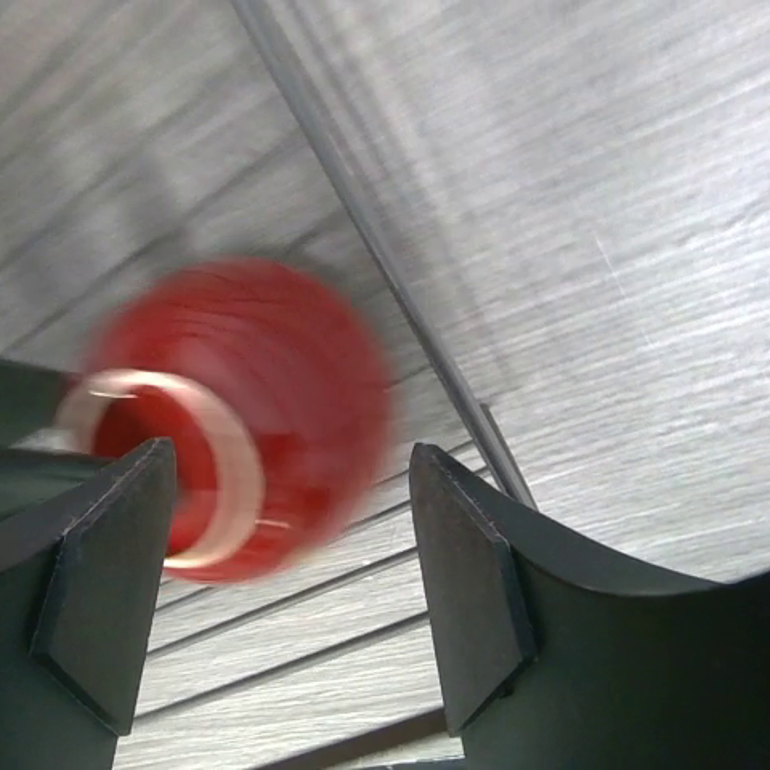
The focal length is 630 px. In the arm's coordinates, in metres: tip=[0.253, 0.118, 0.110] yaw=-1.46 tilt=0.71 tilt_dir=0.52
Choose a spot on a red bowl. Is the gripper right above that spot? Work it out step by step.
Red bowl: at (244, 361)
Where the gripper would land: (337, 415)
Offset right in the picture ~ -0.024 m
Offset up in the picture ~ 0.017 m
Picture right, in the arm's axes = (cos(yaw), sin(yaw)) = (cos(-1.46), sin(-1.46)) = (0.111, -0.994)
Picture up, in the arm's axes = (-sin(yaw), cos(yaw)) = (0.994, 0.111)
Move = offset right * picture right + offset up * picture up = -0.024 * (0.111, -0.994) + 0.017 * (0.994, 0.111) = (0.014, 0.026) m
Target = tip + move = (0.253, 0.118) + (0.014, 0.026) = (0.267, 0.144) m
Length of the move = sqrt(0.014**2 + 0.026**2) = 0.030 m
Lined up (within 0.02 m)? 0.030 >= 0.02, so no
